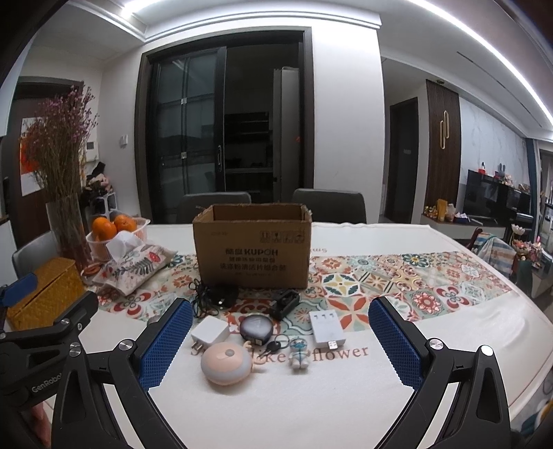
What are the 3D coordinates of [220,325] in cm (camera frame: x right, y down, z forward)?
(-9.4, 14.0, 30.9)

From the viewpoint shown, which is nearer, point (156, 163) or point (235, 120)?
point (156, 163)

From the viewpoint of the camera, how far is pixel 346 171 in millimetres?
1568

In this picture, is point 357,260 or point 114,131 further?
point 114,131

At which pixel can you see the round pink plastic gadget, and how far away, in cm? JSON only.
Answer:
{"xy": [226, 365], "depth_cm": 23.0}

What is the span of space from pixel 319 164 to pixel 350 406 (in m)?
1.577

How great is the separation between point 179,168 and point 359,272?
5.707 feet

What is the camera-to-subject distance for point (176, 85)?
137.3 cm

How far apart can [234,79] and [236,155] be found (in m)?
1.358

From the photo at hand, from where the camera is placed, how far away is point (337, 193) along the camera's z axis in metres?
1.014

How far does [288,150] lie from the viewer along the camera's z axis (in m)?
1.727

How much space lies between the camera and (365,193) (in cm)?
163.4

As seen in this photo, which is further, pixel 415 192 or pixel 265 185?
pixel 265 185

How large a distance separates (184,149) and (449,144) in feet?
10.566

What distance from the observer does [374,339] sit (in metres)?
0.298

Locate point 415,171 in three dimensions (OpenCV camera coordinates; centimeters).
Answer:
(200.9, -98.2, 257.1)

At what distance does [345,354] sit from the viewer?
27.6 cm

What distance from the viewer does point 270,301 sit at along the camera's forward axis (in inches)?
15.98
